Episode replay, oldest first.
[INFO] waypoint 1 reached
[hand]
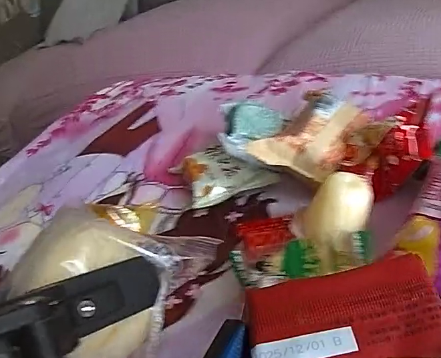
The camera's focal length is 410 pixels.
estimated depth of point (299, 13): 76 cm
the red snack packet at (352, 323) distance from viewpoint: 10 cm
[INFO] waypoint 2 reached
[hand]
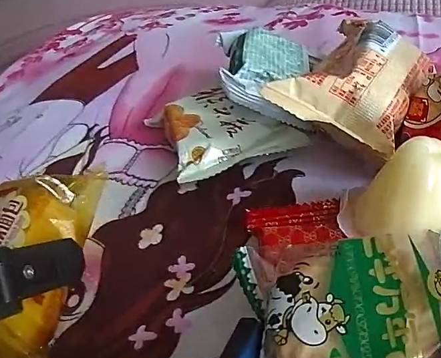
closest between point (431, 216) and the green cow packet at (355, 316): the green cow packet at (355, 316)
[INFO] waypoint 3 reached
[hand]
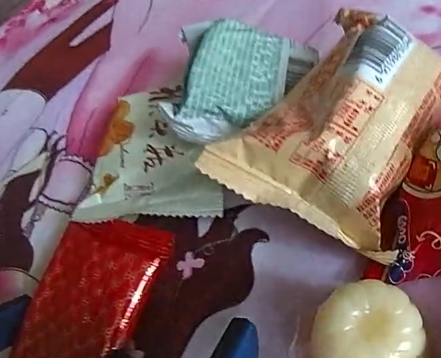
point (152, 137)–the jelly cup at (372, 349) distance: 12 cm
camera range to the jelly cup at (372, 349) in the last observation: 9 cm
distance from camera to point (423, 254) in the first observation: 17 cm
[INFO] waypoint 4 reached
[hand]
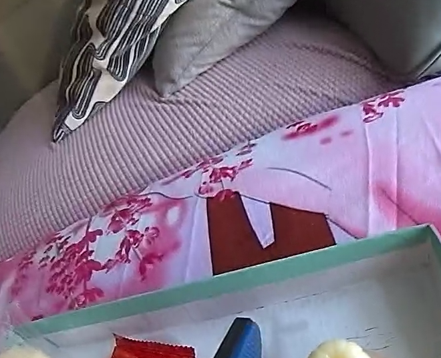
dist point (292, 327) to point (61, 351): 16 cm
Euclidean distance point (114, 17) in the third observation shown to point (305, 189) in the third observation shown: 24 cm
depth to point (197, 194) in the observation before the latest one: 16 cm
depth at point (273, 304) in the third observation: 13 cm
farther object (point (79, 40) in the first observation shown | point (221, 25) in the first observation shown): point (79, 40) in the first observation shown
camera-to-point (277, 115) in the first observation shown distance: 33 cm
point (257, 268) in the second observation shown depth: 12 cm
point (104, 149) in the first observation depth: 42 cm
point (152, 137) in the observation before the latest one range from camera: 17 cm
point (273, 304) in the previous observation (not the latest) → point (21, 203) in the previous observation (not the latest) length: 15 cm
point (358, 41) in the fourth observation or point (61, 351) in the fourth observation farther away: point (358, 41) in the fourth observation
